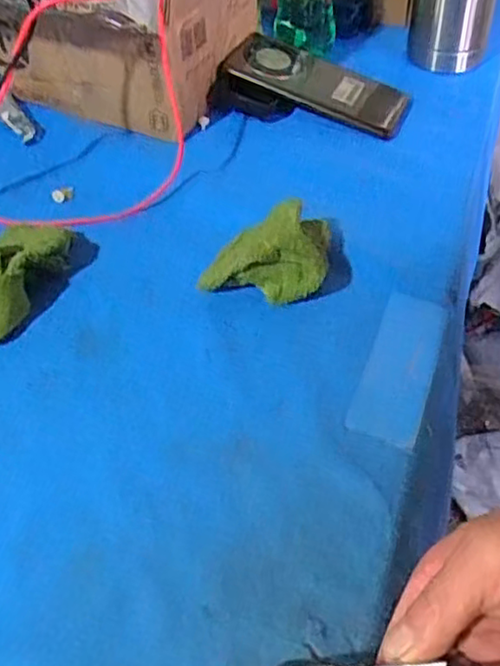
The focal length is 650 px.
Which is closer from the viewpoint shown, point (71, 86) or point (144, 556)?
point (144, 556)

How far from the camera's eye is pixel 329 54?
2.140 ft

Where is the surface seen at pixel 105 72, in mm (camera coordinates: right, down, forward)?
(-120, -217, 543)

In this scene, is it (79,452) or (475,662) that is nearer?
(475,662)

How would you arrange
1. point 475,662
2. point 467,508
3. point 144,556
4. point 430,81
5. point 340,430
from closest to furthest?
point 475,662
point 144,556
point 340,430
point 430,81
point 467,508

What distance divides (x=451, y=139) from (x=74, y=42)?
328 millimetres

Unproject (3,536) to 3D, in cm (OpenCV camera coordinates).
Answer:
(-12.6, 10.5, 35.6)

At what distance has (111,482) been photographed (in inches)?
14.68

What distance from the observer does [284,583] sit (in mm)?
329

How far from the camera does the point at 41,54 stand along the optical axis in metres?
0.559

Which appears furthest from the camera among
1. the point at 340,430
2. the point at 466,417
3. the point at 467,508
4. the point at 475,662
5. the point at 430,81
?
the point at 466,417

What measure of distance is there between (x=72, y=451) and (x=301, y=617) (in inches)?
6.24

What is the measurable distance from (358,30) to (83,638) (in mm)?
620

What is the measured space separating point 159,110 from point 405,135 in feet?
0.695

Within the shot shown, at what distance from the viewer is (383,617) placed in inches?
12.50

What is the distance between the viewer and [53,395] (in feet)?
1.335

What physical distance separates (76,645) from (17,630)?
0.097 feet

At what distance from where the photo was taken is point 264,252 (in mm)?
416

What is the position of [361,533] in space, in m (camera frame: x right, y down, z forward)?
(0.058, 0.103, 0.340)

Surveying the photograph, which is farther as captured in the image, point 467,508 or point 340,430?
point 467,508

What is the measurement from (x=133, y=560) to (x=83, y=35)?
1.354ft

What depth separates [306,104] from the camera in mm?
561

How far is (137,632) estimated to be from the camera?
0.322m
